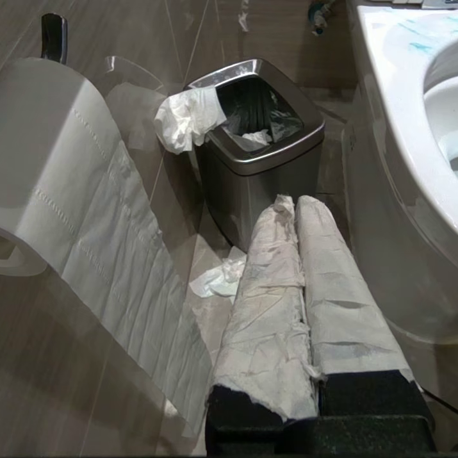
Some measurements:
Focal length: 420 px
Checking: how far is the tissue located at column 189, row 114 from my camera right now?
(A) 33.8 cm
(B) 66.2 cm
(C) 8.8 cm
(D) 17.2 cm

(B) 66.2 cm

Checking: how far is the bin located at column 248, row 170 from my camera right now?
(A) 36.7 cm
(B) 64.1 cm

(B) 64.1 cm

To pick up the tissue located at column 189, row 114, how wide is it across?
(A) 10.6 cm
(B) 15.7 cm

(A) 10.6 cm

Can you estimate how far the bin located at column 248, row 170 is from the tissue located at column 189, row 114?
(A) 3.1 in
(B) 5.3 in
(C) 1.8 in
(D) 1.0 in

(B) 5.3 in

